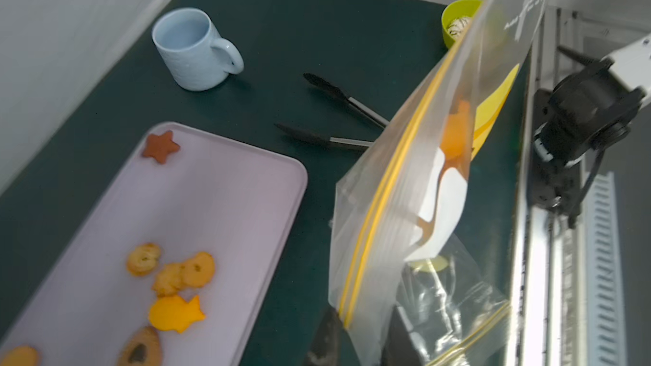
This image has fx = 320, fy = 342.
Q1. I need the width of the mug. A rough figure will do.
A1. roughly 4 inches

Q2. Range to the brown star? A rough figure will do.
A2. I'd say 19 inches.

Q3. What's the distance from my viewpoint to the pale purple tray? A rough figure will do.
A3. The camera is 18 inches from the pale purple tray.

